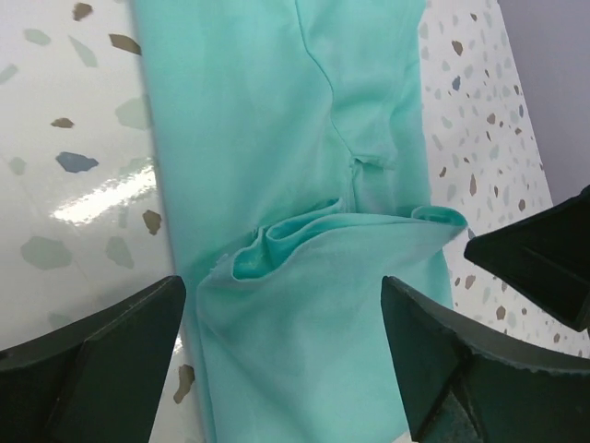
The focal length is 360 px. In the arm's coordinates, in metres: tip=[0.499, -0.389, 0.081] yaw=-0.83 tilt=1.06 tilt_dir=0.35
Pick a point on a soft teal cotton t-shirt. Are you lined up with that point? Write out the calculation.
Soft teal cotton t-shirt: at (286, 101)
Spot straight below the gripper: (241, 279)
Gap right in the picture ≈ 0.041 m
Gap up in the picture ≈ 0.112 m
Picture right, in the arm's axes = (cos(yaw), sin(yaw)) = (cos(-0.83), sin(-0.83)) = (0.675, -0.738)
Picture up, in the arm's axes = (-sin(yaw), cos(yaw)) = (0.738, 0.675)
Move = gap right × picture right + gap up × picture up = 0.041 × (0.675, -0.738) + 0.112 × (0.738, 0.675) = (0.110, 0.045) m
Target = tip + move = (0.499, -0.389) + (0.110, 0.045) = (0.609, -0.344) m
Length of the move = √(0.110² + 0.045²) = 0.119 m
Lined up (within 0.02 m)? 0.119 ≥ 0.02, so no
